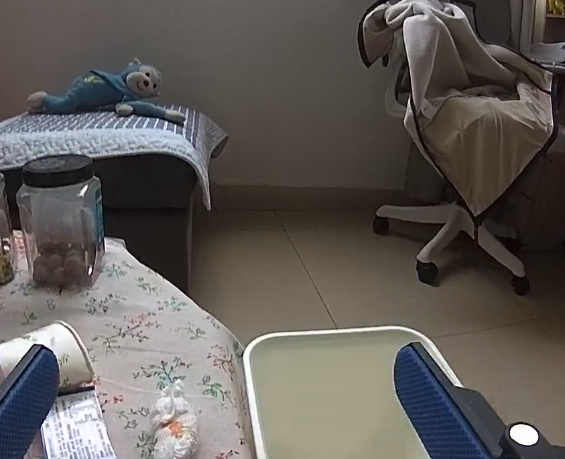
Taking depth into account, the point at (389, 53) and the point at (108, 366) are 47 in apart.
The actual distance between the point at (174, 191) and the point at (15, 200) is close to 13 in.
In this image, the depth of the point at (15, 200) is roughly 28 in.
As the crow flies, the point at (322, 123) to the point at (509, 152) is 28 in.
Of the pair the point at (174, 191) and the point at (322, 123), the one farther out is the point at (322, 123).
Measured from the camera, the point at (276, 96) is 53 in away.
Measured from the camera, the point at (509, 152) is 34 in away.
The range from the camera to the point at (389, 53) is 47 in.
